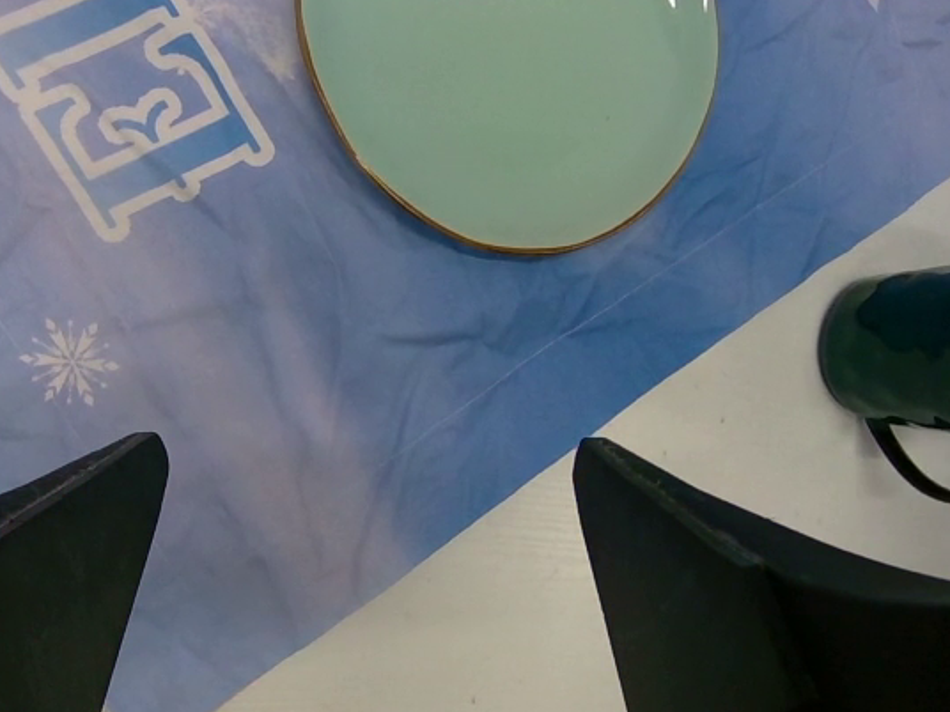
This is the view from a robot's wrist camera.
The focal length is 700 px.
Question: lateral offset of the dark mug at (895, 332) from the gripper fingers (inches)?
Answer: 10.0 in right

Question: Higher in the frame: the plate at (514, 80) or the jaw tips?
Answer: the plate at (514, 80)

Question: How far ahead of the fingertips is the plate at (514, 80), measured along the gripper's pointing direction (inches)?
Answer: about 8.5 in

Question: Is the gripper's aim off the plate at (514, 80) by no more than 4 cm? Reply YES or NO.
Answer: NO

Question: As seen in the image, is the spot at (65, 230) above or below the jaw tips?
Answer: above

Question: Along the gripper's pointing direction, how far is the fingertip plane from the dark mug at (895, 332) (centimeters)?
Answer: about 15.2 cm

